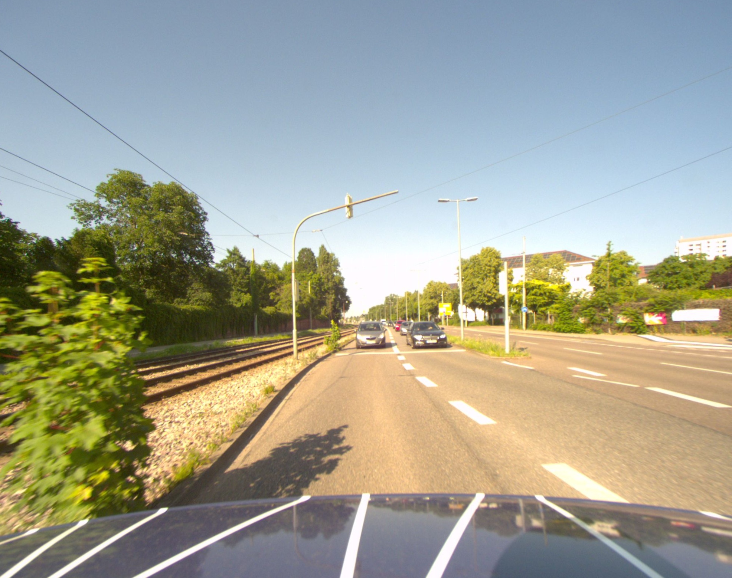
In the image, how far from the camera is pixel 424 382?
28.6ft

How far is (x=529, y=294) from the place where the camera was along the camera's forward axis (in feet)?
128

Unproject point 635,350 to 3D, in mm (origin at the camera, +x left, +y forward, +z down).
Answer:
(-12933, 16005, 2988)

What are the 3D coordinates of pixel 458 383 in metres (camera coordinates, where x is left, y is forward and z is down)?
(-2.34, 8.39, 2.43)

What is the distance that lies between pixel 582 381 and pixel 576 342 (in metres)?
15.5

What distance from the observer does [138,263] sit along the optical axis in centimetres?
2694

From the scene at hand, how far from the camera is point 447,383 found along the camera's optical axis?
8.58 m

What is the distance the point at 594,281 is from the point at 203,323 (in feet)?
226

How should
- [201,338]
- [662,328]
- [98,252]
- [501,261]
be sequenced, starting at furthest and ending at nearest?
[501,261]
[201,338]
[662,328]
[98,252]

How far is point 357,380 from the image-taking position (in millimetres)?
8878

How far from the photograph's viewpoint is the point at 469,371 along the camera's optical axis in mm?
10259

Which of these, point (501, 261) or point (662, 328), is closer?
point (662, 328)

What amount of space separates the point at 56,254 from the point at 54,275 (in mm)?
1222

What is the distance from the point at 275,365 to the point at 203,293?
20.3 metres

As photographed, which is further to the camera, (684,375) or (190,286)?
(190,286)

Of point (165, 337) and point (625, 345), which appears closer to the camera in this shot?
point (625, 345)

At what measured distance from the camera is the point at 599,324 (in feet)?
91.4

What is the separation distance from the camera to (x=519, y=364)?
11.4 meters

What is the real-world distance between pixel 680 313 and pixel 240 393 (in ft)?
92.0

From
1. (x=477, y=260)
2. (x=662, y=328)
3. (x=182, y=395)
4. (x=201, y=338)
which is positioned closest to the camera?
(x=182, y=395)

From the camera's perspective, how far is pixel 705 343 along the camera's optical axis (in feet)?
60.3

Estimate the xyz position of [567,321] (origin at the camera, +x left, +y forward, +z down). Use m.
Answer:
(-18.14, 30.39, 3.03)

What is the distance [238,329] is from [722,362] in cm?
3545
